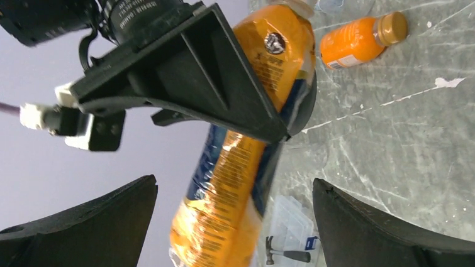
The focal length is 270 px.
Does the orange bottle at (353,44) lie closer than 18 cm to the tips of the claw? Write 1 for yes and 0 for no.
0
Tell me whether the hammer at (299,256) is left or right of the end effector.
Compared with the jaws, the hammer at (299,256) is off to the right.
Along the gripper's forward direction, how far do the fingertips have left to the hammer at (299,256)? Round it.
The remaining forward travel before the fingers are even with the hammer at (299,256) is 9 cm.
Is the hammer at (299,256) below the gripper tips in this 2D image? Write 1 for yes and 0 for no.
1.
